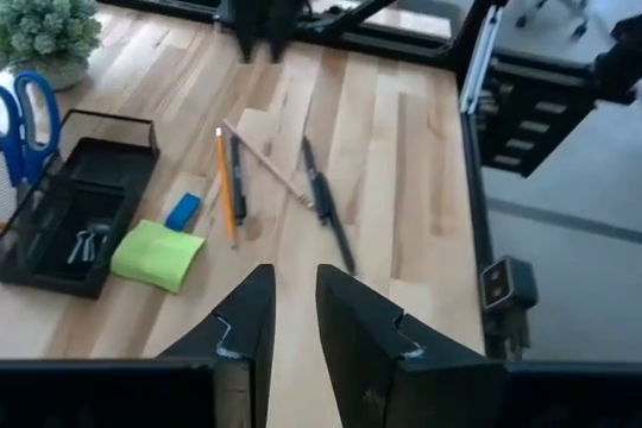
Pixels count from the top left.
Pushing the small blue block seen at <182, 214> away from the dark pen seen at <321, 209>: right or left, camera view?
left
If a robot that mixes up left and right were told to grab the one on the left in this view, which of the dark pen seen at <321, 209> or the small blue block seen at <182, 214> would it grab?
the dark pen
